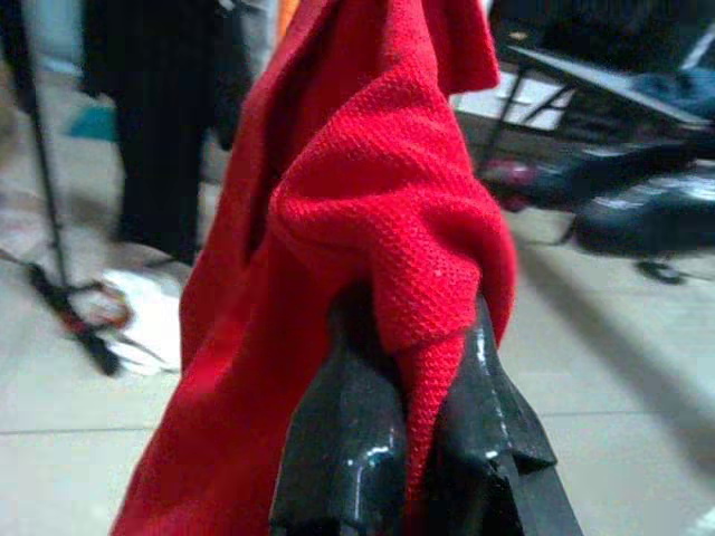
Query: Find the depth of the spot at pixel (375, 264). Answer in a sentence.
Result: The spot at pixel (375, 264) sits about 6.8 centimeters away.
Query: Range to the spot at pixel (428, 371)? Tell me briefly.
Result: Around 6.2 centimeters.
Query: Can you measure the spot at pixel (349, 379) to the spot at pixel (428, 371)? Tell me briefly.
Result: About 1.1 centimeters apart.
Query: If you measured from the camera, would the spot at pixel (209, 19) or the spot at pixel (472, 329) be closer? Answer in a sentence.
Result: The spot at pixel (472, 329) is the nearer one.
